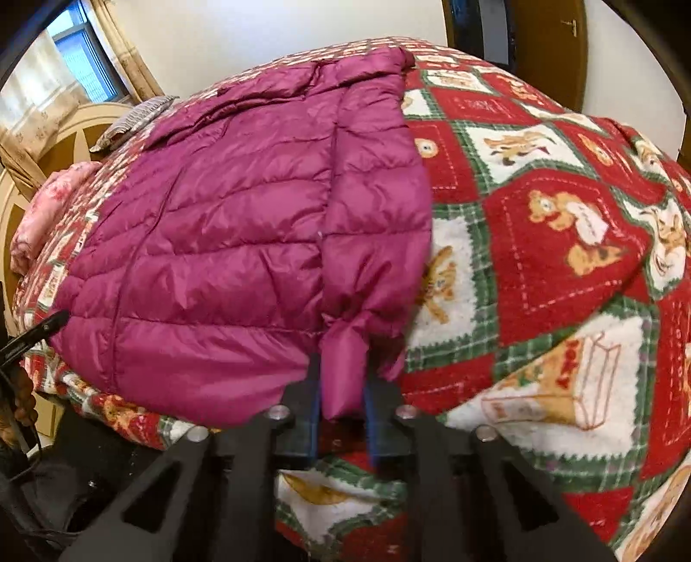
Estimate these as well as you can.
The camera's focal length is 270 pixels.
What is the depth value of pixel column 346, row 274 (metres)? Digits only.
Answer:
0.115
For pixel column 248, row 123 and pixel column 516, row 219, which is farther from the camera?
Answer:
pixel column 248, row 123
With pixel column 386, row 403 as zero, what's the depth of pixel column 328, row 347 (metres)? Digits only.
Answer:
0.024
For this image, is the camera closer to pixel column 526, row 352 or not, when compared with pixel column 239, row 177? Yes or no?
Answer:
Yes
